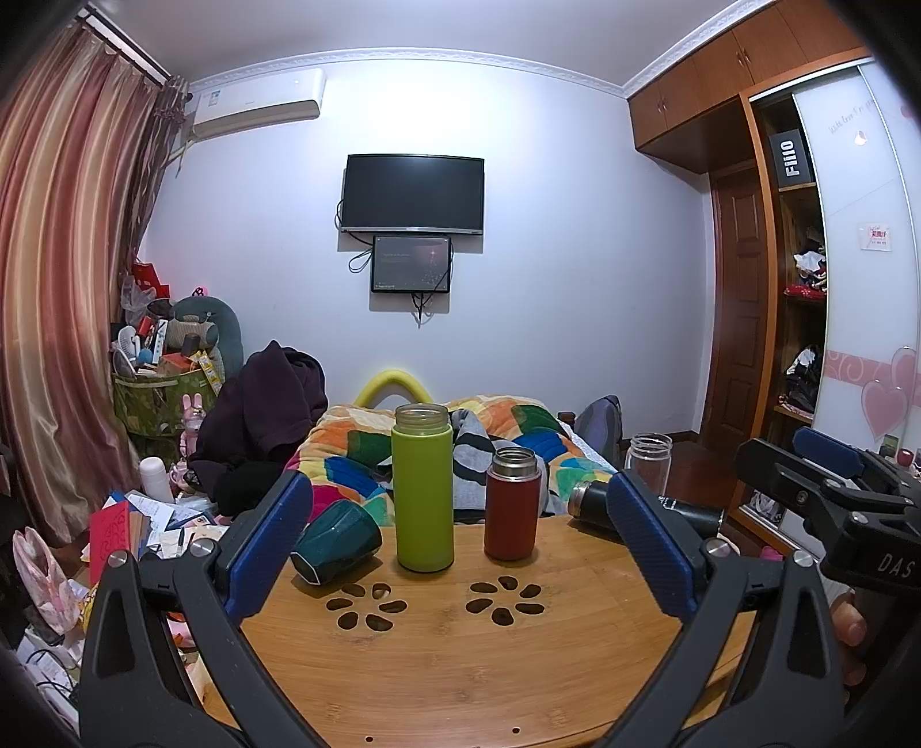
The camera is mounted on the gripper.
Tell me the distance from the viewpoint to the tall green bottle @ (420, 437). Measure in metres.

0.328

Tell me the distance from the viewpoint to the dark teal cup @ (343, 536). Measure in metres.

0.317

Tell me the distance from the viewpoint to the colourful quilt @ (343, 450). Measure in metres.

0.846

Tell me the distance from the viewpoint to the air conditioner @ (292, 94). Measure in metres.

1.345

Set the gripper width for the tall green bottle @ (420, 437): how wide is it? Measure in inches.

2.4

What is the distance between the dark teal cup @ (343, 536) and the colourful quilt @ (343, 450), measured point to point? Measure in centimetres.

56.0

